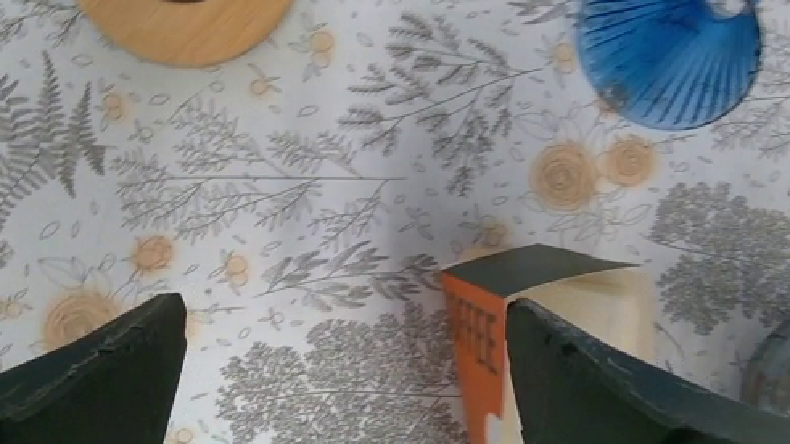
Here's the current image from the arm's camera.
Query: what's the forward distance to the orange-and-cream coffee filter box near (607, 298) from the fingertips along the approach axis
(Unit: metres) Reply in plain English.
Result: Along where the gripper points, the separation between its tips and the orange-and-cream coffee filter box near (607, 298) is 0.050 metres.
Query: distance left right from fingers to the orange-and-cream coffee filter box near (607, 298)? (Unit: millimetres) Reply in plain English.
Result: To be in line with the orange-and-cream coffee filter box near (607, 298), the fingertips should slide 98 millimetres to the right.
